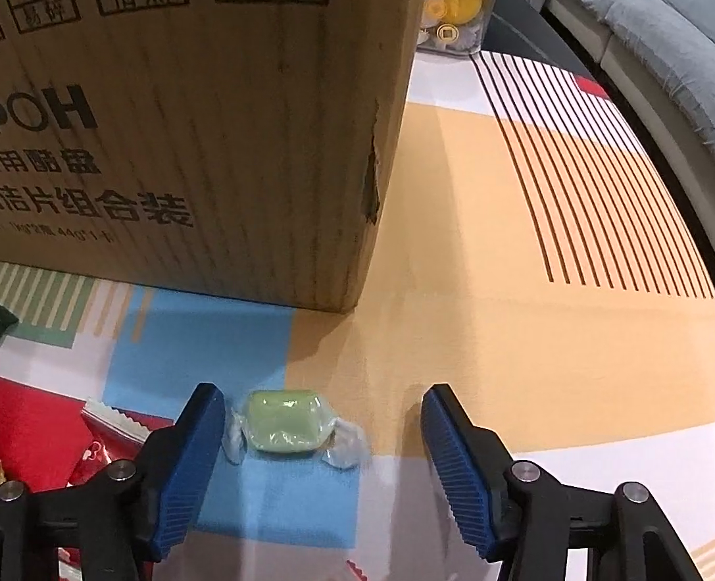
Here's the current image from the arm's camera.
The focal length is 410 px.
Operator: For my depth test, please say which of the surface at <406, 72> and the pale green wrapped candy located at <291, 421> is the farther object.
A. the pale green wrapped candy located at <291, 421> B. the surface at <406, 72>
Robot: A
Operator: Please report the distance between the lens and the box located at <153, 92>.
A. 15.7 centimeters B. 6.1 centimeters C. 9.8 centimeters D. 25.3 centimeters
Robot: B
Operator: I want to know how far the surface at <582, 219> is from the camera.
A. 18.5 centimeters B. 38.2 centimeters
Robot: A
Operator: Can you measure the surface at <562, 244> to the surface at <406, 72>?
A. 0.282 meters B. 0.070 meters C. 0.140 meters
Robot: C
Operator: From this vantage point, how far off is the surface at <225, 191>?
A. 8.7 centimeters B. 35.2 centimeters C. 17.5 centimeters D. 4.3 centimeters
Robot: A
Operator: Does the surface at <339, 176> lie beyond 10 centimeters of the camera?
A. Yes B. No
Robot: B
